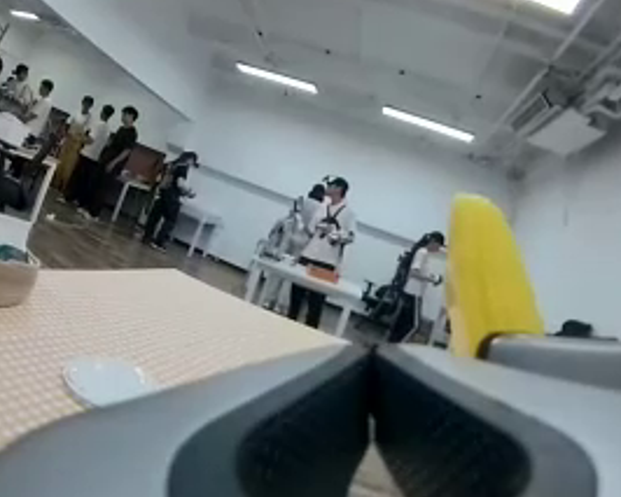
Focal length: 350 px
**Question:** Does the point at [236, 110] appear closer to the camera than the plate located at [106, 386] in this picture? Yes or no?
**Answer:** No.

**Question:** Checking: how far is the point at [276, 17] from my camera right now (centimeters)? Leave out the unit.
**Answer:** 385.2

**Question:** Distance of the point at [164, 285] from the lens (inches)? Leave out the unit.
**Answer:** 48.5

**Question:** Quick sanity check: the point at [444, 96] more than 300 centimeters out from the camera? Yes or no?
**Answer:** Yes.

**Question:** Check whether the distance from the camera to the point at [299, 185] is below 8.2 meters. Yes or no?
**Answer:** Yes.

